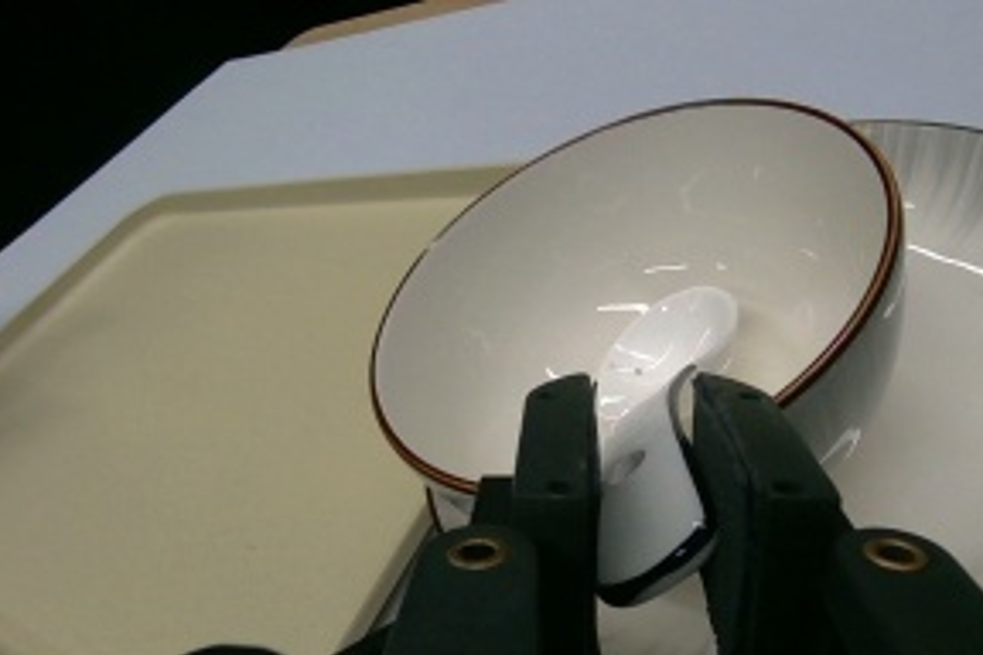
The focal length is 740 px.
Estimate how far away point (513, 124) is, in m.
0.389
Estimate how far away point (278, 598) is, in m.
0.230
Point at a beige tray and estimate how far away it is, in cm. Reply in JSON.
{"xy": [141, 499], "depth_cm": 29.1}
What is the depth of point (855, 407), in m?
0.131
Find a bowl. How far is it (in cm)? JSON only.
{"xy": [728, 196], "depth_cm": 18.0}
